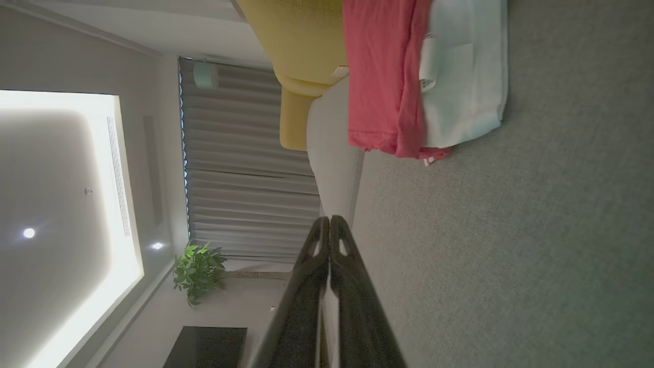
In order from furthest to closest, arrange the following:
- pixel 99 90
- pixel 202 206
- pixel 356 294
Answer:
pixel 202 206 > pixel 99 90 > pixel 356 294

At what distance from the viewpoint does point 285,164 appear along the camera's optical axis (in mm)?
3898

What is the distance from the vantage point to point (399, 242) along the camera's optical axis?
0.251 metres

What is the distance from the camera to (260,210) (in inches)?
162.08

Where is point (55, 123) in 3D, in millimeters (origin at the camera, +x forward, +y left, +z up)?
(1990, 2272, 677)

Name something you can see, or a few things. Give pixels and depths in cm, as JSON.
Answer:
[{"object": "bright ceiling panel", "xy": [56, 179], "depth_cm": 204.6}, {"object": "green plant", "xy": [196, 271], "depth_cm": 338.8}]

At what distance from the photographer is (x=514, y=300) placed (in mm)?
132

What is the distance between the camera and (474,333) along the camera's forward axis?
0.510ft

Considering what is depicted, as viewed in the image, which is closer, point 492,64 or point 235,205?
point 492,64

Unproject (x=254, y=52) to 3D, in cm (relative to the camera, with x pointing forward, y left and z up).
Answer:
(243.5, 71.5, 148.6)

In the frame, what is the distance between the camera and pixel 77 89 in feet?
6.987

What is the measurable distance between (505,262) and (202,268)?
3874 millimetres

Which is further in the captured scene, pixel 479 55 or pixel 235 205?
pixel 235 205

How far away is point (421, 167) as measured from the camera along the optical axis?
8.83 inches

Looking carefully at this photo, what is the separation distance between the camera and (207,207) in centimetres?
402.9

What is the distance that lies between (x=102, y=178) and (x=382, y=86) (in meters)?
3.421

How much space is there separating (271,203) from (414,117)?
13.195 ft

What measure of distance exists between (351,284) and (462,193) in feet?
0.449
